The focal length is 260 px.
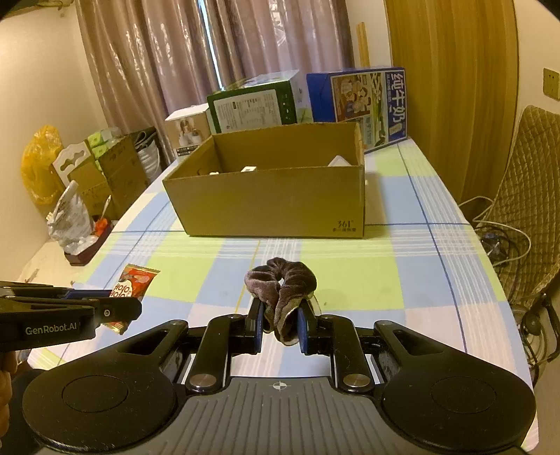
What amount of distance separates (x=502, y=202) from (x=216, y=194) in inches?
37.28

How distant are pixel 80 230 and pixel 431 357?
1430 millimetres

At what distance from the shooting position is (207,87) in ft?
4.678

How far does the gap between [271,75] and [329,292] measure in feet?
2.020

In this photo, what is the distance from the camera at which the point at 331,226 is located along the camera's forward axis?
414 millimetres

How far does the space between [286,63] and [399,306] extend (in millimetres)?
1482

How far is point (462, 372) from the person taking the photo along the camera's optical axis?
51mm

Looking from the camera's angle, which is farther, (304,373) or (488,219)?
(488,219)

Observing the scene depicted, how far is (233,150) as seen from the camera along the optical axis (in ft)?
1.929

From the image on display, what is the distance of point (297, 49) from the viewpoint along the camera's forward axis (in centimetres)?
122.7

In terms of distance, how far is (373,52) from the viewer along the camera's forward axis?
755 mm

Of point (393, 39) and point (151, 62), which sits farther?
point (151, 62)

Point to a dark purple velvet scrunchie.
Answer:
(281, 284)

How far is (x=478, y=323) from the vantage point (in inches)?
10.01

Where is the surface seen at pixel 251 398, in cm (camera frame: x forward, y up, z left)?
(5.1, -3.5, 0.6)

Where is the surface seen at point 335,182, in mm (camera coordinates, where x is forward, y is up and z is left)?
(358, 84, -79)

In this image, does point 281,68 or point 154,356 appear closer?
point 154,356

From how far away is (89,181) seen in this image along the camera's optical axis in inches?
42.66

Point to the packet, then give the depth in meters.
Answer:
(134, 284), 0.201 meters
